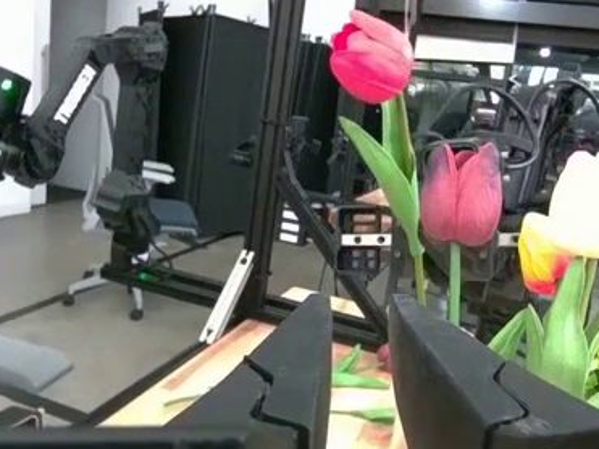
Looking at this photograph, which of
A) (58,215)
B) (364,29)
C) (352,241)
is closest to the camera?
(364,29)

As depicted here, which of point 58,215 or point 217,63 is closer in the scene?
point 217,63

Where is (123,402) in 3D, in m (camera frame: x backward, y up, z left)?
(-0.550, -0.186, 0.182)

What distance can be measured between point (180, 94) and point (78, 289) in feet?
4.851

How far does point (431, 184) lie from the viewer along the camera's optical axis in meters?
0.239

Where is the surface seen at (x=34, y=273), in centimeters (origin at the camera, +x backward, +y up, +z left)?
(-316.1, -29.2, 156.3)

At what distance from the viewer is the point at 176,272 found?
904mm

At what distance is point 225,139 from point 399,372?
3.549 meters

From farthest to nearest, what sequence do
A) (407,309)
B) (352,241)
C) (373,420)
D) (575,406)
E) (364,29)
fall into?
1. (373,420)
2. (352,241)
3. (364,29)
4. (407,309)
5. (575,406)

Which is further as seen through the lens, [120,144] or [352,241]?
[120,144]

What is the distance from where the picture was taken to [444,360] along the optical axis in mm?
74

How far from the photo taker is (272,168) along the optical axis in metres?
0.758

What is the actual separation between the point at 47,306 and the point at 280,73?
2.443 metres

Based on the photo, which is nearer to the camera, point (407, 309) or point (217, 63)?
point (407, 309)

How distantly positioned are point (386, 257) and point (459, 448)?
353 mm

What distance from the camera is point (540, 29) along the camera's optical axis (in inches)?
181.69

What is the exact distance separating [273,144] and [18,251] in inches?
132.38

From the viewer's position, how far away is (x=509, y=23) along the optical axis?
470.1 centimetres

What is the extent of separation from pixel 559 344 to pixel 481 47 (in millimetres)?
5151

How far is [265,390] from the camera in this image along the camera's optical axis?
0.217 feet

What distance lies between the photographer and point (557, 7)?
4.490 metres

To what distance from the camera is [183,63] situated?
359.3cm

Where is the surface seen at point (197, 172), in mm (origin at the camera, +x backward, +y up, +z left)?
(-3514, 346, 666)
